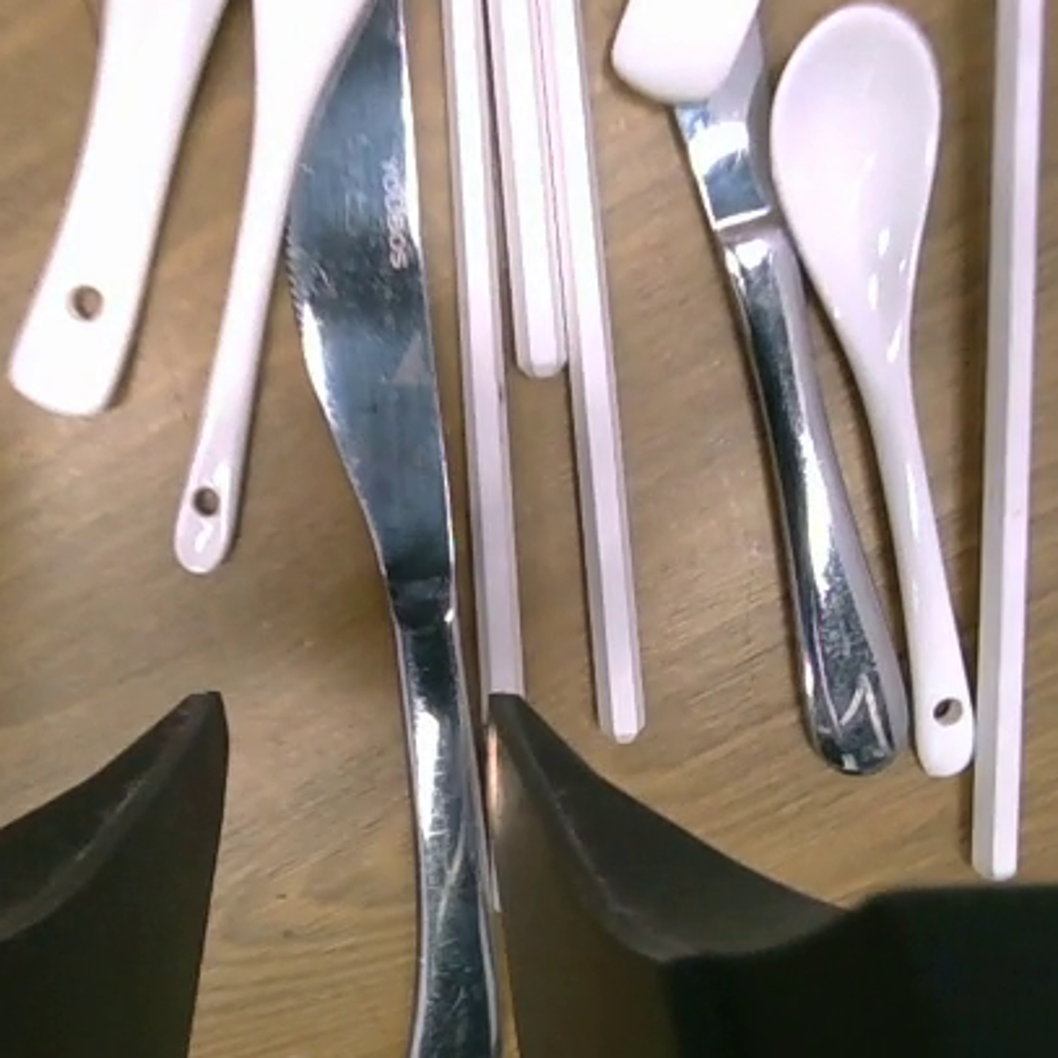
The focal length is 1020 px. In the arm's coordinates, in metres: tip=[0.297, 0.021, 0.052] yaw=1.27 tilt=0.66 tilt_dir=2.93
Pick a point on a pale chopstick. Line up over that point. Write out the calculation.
Pale chopstick: at (1015, 243)
Going straight down, the gripper lands at: (376, 649)
Gap right in the picture ~ 0.103 m
Gap up in the picture ~ 0.069 m
Picture right, in the arm's axes = (cos(yaw), sin(yaw)) = (cos(1.27), sin(1.27)) = (0.296, 0.955)
Picture up, in the arm's axes = (-sin(yaw), cos(yaw)) = (-0.955, 0.296)
Move = gap right * picture right + gap up * picture up = 0.103 * (0.296, 0.955) + 0.069 * (-0.955, 0.296) = (-0.035, 0.119) m
Target = tip + move = (0.297, 0.021) + (-0.035, 0.119) = (0.262, 0.140) m
Distance to move = sqrt((-0.035)**2 + 0.119**2) = 0.124 m
Already lined up (within 0.02 m)? 0.124 >= 0.02, so no
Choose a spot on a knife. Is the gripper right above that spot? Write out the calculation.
Knife: at (354, 235)
Going straight down, the gripper lands at: (376, 649)
Gap right in the picture ~ -0.002 m
Gap up in the picture ~ 0.072 m
Picture right, in the arm's axes = (cos(yaw), sin(yaw)) = (cos(1.27), sin(1.27)) = (0.296, 0.955)
Picture up, in the arm's axes = (-sin(yaw), cos(yaw)) = (-0.955, 0.296)
Move = gap right * picture right + gap up * picture up = -0.002 * (0.296, 0.955) + 0.072 * (-0.955, 0.296) = (-0.069, 0.019) m
Target = tip + move = (0.297, 0.021) + (-0.069, 0.019) = (0.228, 0.040) m
Distance to move = sqrt((-0.069)**2 + 0.019**2) = 0.072 m
Lined up (within 0.02 m)? 0.072 >= 0.02, so no
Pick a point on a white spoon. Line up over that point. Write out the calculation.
White spoon: at (859, 100)
Going straight down, the gripper lands at: (376, 649)
Gap right in the picture ~ 0.074 m
Gap up in the picture ~ 0.088 m
Picture right, in the arm's axes = (cos(yaw), sin(yaw)) = (cos(1.27), sin(1.27)) = (0.296, 0.955)
Picture up, in the arm's axes = (-sin(yaw), cos(yaw)) = (-0.955, 0.296)
Move = gap right * picture right + gap up * picture up = 0.074 * (0.296, 0.955) + 0.088 * (-0.955, 0.296) = (-0.062, 0.097) m
Target = tip + move = (0.297, 0.021) + (-0.062, 0.097) = (0.235, 0.118) m
Distance to move = sqrt((-0.062)**2 + 0.097**2) = 0.115 m
Already lined up (within 0.02 m)? 0.115 >= 0.02, so no
